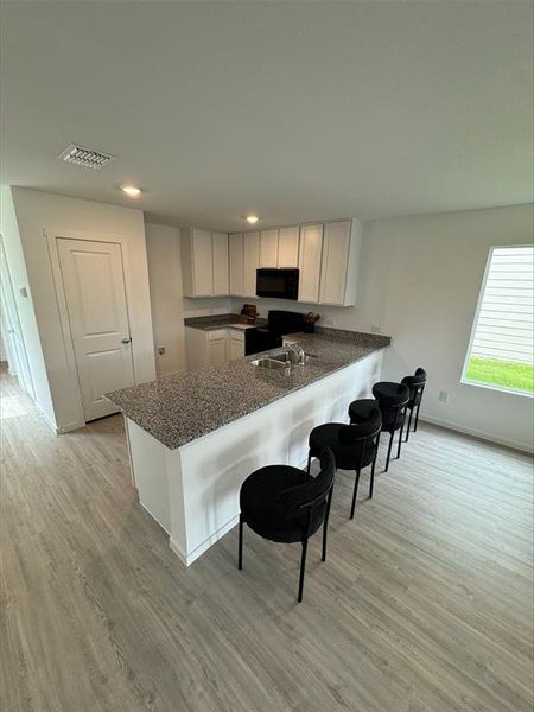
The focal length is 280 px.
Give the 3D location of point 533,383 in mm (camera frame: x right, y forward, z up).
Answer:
(2836, 2990, -297)

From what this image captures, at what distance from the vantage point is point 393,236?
3473 mm

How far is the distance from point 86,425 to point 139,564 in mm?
2102

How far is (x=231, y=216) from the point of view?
139 inches

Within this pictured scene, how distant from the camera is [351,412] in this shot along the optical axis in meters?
2.63

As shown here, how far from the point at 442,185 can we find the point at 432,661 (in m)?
2.99

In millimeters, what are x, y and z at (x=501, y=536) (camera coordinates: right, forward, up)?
(1692, 2027, -1306)

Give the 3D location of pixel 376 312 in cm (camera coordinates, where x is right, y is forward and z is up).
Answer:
(147, 376, 58)

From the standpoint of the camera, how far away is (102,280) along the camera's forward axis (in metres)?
3.22

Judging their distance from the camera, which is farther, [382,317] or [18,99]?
[382,317]

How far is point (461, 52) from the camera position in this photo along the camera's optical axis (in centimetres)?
91

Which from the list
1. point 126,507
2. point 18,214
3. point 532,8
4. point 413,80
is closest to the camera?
point 532,8

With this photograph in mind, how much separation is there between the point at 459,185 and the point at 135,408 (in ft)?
9.45

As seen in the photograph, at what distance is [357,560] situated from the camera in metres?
1.82

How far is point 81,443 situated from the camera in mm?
2961

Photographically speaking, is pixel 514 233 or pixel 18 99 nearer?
pixel 18 99

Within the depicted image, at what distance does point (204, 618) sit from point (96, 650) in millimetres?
507

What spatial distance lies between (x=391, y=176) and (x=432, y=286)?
1.72 metres

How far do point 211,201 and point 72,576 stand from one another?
316 cm

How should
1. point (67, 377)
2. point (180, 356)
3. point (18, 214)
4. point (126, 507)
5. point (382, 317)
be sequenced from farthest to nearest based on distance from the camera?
point (180, 356)
point (382, 317)
point (67, 377)
point (18, 214)
point (126, 507)

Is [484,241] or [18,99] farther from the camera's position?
[484,241]

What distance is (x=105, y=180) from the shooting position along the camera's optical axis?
7.55 ft

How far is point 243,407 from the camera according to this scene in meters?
1.79
